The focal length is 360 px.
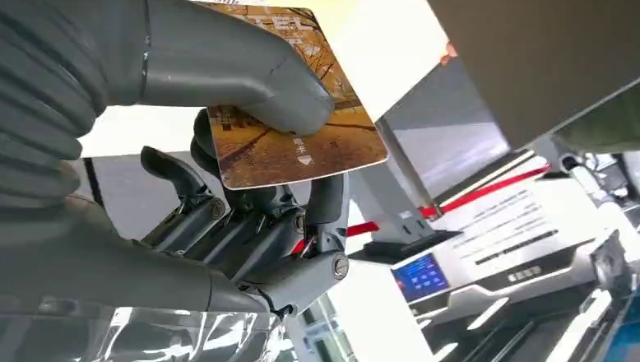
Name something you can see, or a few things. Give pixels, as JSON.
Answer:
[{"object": "card", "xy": [281, 158]}]

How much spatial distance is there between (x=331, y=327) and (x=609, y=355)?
2.606 m

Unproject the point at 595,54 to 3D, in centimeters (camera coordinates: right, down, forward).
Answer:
(20.3, -9.3, 26.0)

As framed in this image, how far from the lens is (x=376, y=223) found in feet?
5.302

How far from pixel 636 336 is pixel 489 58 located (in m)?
4.721

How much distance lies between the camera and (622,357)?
3.230 m

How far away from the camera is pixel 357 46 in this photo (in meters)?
0.504

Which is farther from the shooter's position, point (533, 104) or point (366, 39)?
point (366, 39)

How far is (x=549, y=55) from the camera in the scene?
28.4 cm

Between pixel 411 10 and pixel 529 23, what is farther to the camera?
pixel 411 10

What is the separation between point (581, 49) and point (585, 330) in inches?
185.22

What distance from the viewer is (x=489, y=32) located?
32.1 centimetres

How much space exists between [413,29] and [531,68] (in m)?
0.268

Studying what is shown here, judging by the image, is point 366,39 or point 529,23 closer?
point 529,23

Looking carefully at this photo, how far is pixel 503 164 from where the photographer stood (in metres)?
5.974

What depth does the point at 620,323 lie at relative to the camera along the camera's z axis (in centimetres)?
360.8

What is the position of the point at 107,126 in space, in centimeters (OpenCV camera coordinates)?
(-25.2, -6.5, 42.2)

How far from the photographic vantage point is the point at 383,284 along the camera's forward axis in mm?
3937
